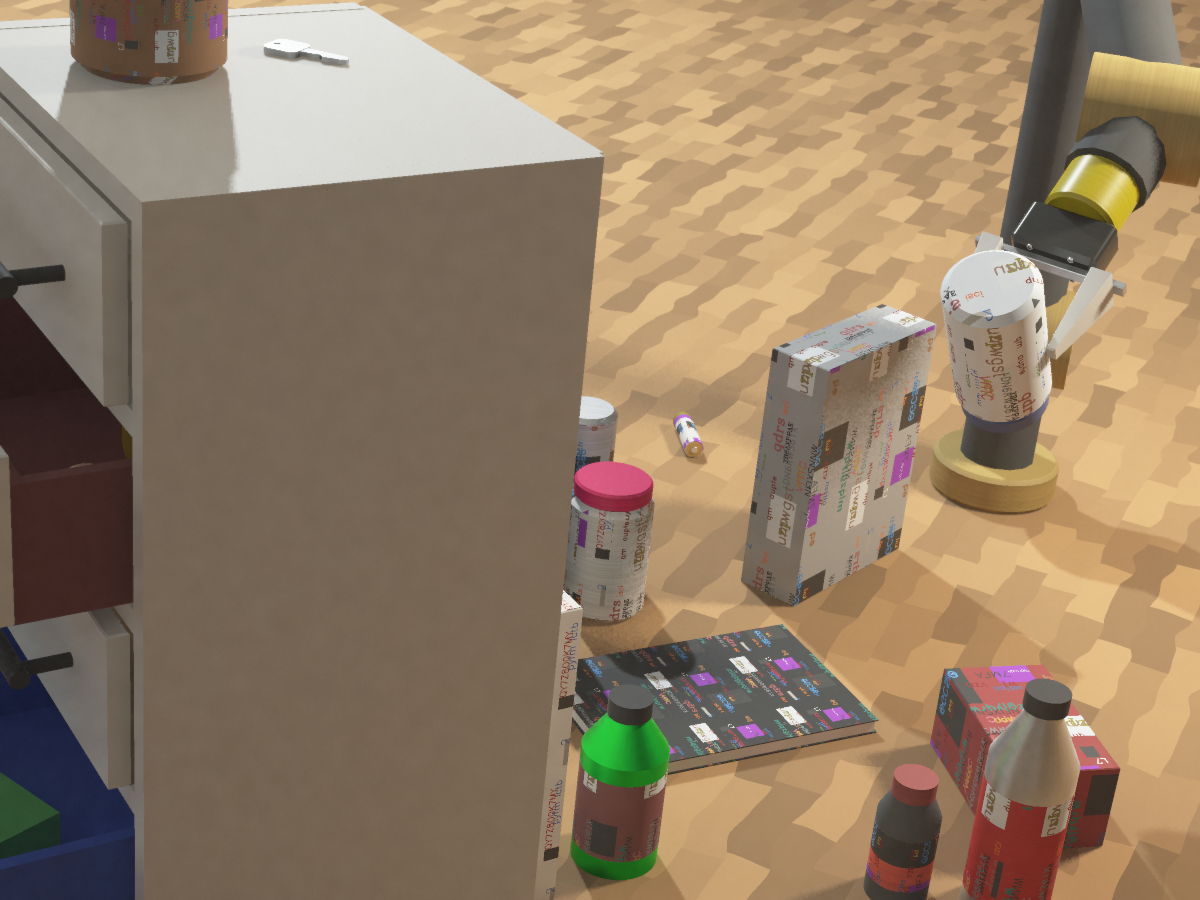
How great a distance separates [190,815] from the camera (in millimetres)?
1099

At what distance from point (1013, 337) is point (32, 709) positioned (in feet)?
2.365

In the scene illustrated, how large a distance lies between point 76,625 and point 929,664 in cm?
83.6

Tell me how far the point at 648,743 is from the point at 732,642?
1.034 ft

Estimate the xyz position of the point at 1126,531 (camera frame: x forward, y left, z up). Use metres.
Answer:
(1.981, -0.489, -0.076)

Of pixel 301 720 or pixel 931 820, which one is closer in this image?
pixel 301 720

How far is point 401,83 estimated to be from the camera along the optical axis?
1.140 m

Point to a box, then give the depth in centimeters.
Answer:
[836,451], 175.8 centimeters

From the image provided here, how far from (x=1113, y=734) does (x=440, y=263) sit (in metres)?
0.847

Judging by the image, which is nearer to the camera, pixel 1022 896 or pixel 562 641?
pixel 562 641

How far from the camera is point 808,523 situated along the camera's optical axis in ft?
5.789

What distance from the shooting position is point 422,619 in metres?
1.123

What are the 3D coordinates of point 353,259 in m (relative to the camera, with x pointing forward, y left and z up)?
(1.009, 0.116, 0.090)

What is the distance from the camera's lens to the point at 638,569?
173.0 cm

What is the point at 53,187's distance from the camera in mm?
1013

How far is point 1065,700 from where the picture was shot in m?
1.370

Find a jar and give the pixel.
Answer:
(609,540)

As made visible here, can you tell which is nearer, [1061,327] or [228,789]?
[228,789]

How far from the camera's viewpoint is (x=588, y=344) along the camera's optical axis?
226.4 cm
